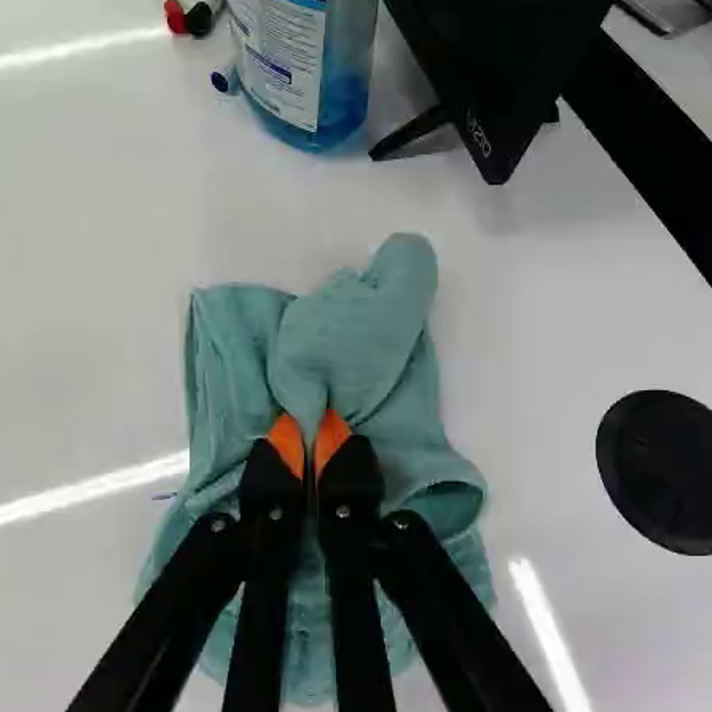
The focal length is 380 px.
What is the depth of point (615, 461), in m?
0.206
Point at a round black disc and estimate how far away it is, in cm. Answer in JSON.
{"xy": [676, 472], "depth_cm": 20.4}
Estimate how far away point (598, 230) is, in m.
0.262
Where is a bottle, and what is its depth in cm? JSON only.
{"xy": [303, 18], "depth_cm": 20.6}
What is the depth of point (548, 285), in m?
0.247
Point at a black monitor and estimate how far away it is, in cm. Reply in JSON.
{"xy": [499, 34], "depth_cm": 18.9}
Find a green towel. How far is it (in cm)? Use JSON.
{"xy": [346, 346], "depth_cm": 17.5}
